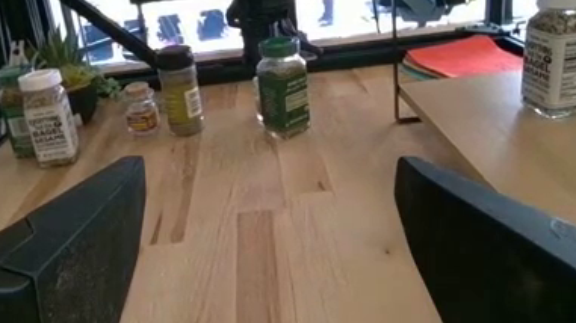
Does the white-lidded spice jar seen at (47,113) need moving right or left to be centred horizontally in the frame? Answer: right
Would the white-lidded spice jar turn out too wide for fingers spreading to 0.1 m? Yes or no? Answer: no
